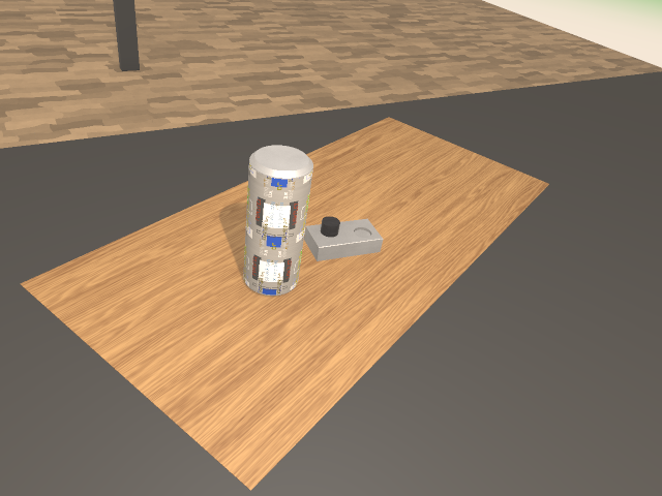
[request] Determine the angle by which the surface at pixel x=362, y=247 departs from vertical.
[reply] 1 degree.
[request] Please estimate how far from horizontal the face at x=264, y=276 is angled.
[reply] 90 degrees.
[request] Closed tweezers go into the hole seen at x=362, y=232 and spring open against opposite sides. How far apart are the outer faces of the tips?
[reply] 1.9 cm.
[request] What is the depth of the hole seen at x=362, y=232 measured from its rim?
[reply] 0.3 cm.
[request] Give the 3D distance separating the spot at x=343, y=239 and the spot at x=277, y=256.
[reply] 11.0 cm.
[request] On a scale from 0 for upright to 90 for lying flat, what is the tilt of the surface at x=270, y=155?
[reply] 90 degrees.
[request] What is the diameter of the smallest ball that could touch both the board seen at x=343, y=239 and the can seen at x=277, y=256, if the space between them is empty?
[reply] 3.2 cm.
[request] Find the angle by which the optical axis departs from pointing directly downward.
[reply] 54 degrees.
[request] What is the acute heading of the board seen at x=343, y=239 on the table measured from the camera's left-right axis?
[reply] 23 degrees.
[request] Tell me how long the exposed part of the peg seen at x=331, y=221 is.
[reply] 1.3 cm.
